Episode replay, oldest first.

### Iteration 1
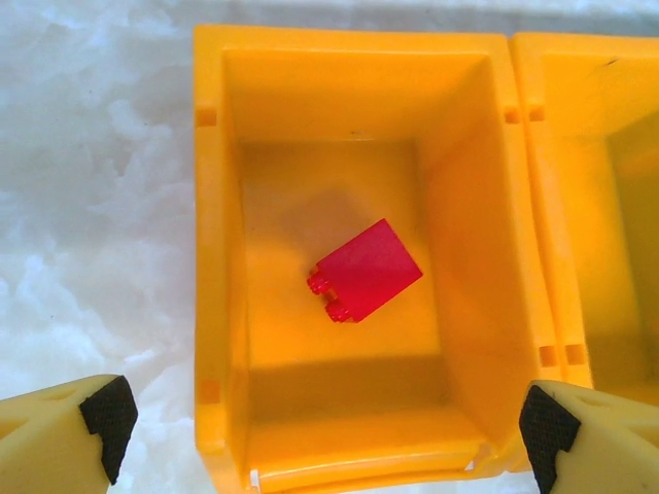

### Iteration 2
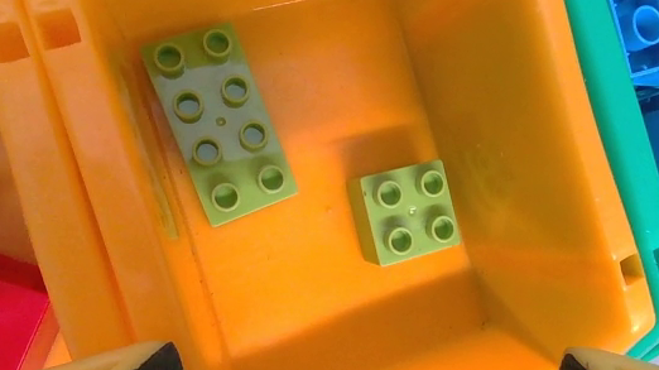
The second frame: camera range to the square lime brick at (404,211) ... 172 millimetres.
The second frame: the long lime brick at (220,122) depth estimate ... 164 millimetres.
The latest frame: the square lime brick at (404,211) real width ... 31 millimetres.
